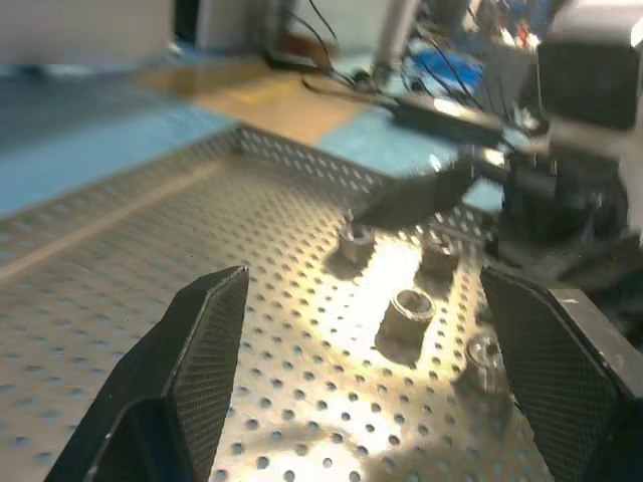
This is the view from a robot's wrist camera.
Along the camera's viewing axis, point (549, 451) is 7.4 cm out.
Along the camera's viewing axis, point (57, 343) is 22.9 cm out.
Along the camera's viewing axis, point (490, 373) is 27.6 cm out.
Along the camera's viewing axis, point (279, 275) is 32.1 cm out.
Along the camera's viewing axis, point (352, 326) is 29.0 cm out.
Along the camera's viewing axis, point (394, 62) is 92.3 cm out.
